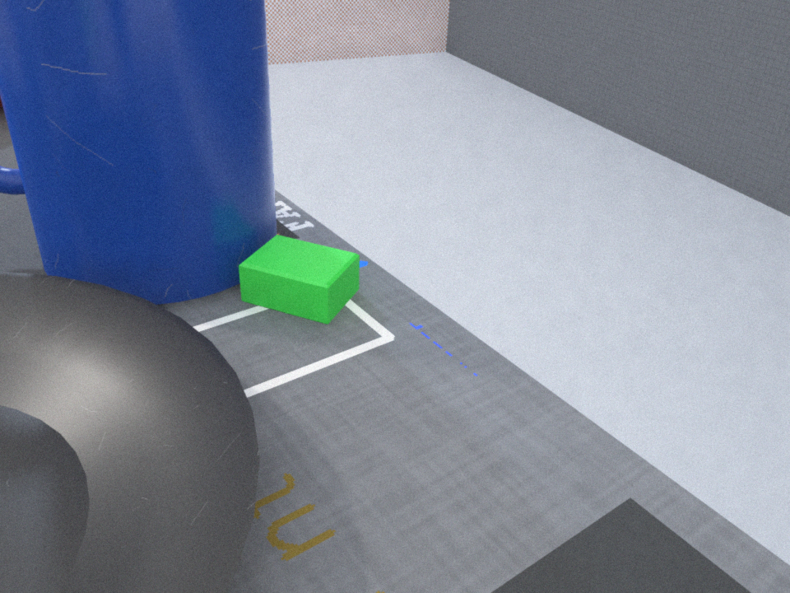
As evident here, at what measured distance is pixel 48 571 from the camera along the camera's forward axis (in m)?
0.154

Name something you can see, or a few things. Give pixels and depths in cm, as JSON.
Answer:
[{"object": "block", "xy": [299, 278], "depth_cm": 24.1}]

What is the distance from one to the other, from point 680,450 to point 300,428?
4.445 ft

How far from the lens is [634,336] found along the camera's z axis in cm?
172.5

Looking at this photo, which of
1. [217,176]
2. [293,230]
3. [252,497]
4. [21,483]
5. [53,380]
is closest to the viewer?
[252,497]

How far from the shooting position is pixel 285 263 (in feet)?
0.813

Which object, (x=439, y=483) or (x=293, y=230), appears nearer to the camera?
(x=439, y=483)

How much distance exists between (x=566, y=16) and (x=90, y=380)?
10.914 ft

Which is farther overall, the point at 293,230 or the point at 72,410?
the point at 293,230

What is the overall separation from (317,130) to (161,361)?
2791mm

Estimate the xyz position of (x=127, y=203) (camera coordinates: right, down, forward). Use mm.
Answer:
(-86, -30, 228)

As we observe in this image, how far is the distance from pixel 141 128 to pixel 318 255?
73mm

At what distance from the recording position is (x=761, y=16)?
231.6cm

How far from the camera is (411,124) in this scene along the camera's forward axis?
300.1 centimetres

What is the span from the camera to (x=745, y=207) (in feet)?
7.910

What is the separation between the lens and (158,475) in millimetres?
169

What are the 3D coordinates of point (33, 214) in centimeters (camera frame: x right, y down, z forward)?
(-12.6, -2.9, 24.7)

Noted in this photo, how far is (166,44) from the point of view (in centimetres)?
20.7
